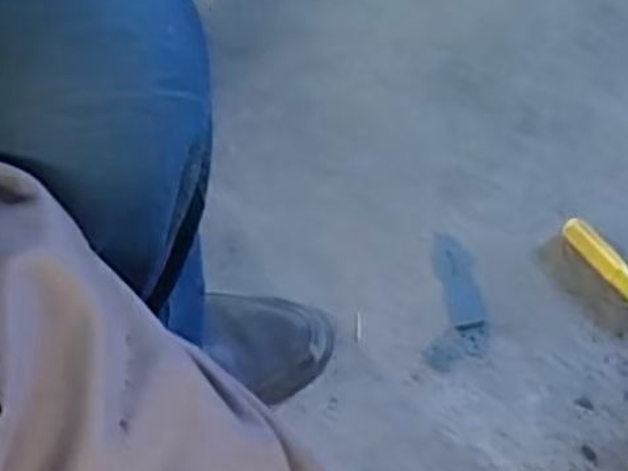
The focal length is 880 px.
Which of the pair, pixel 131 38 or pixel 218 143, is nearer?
pixel 131 38

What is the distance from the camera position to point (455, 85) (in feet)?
2.940

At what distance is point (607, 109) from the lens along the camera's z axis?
0.890 meters

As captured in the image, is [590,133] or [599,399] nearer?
[599,399]

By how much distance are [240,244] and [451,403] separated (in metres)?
0.237

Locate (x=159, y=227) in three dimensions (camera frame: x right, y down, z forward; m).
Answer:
(-0.060, -0.003, 0.338)

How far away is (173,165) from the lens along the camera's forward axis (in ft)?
1.076

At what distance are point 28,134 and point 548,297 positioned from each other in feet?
1.943

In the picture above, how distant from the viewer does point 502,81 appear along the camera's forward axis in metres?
0.901

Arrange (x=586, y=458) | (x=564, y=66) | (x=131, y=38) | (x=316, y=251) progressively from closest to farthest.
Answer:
1. (x=131, y=38)
2. (x=586, y=458)
3. (x=316, y=251)
4. (x=564, y=66)

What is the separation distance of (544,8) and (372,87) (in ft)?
0.696

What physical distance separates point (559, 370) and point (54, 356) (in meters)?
0.558

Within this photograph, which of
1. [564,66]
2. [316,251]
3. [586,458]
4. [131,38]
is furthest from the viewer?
[564,66]

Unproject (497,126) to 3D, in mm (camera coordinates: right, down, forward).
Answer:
(180, -107, 871)

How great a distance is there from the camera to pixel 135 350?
0.313 meters

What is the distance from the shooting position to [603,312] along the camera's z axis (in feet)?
2.546

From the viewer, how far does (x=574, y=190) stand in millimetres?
840

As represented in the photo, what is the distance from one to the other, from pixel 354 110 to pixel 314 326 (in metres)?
0.257

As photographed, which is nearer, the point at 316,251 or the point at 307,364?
the point at 307,364

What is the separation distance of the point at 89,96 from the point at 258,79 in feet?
2.076

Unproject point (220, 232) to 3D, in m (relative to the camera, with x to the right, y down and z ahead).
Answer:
(-0.086, -0.002, 0.810)

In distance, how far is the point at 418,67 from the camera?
0.905 metres

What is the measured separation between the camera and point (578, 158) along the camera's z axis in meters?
0.858
